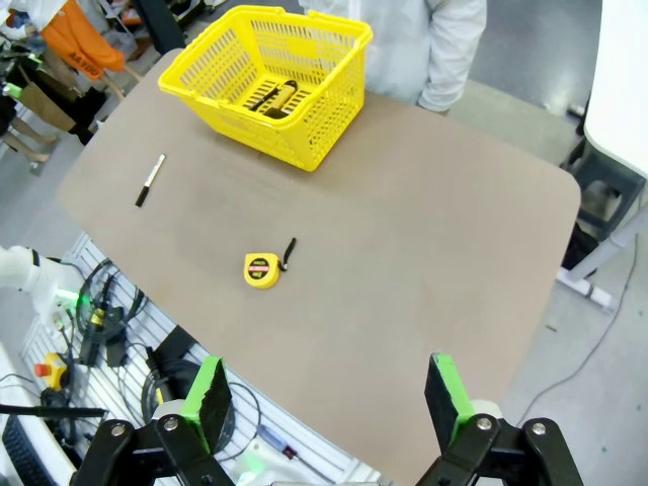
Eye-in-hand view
depth of the point at (178, 182)	75 cm
nearer of the point at (76, 217) and the point at (544, 124)	The point at (76, 217)
closer one (the point at (159, 301), the yellow box cutter at (276, 99))	The point at (159, 301)
the point at (374, 353) camera depth	54 cm
the point at (231, 425) z-depth	68 cm
distance between the point at (544, 124) and the yellow box cutter at (276, 99)	158 cm
the point at (558, 110) to the point at (374, 353) straight line	188 cm
depth to the point at (558, 110)	163 cm
